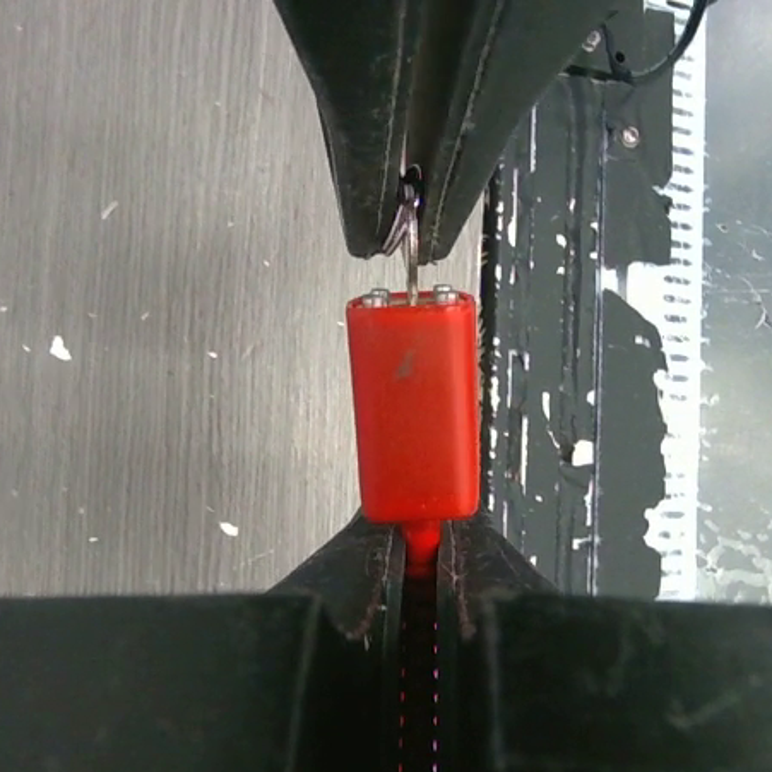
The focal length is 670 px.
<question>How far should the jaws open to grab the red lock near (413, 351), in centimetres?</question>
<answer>Close to 1.7 centimetres.</answer>
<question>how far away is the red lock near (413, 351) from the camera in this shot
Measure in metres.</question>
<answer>Roughly 0.089 metres from the viewpoint.</answer>
